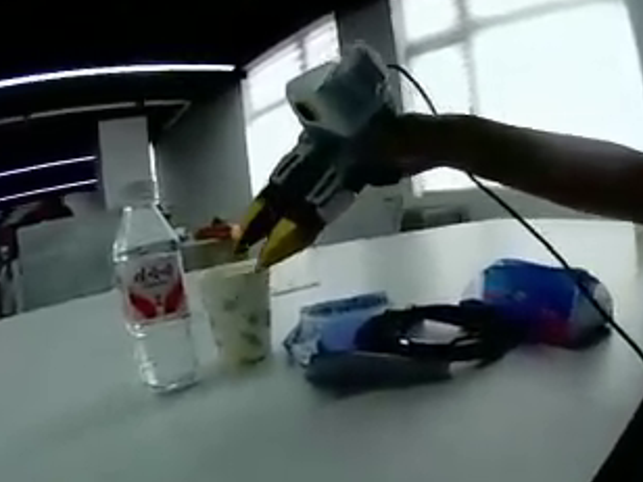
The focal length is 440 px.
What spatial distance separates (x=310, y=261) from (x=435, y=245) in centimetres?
34.8

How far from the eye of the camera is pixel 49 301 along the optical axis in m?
1.255

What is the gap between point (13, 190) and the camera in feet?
16.386

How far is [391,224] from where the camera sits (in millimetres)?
2178

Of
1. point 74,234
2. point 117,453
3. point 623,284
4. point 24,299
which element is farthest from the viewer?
point 74,234

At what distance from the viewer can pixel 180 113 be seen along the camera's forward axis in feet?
21.243

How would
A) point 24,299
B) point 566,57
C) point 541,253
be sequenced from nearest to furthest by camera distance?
point 541,253 < point 24,299 < point 566,57

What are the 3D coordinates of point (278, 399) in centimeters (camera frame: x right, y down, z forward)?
(-3.3, 11.4, 30.6)

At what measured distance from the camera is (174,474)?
0.212 metres

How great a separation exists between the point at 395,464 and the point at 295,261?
89.8 centimetres

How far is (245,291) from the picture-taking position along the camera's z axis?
385mm

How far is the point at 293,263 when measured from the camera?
41.80 inches

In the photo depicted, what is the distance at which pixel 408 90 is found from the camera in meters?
3.142

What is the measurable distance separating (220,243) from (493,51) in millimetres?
2508

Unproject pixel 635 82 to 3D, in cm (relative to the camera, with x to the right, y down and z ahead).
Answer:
(165.3, -94.2, 184.6)

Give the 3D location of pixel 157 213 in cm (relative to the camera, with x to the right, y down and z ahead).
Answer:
(-13.7, -2.5, 35.2)

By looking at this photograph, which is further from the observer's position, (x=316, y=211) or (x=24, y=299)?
(x=24, y=299)

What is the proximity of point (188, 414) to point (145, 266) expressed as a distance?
11.9 centimetres

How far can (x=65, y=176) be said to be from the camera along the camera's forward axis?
5.512m

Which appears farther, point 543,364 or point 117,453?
point 543,364

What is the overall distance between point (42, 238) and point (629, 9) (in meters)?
2.951

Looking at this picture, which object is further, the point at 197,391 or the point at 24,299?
the point at 24,299

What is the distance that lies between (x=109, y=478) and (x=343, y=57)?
351 mm
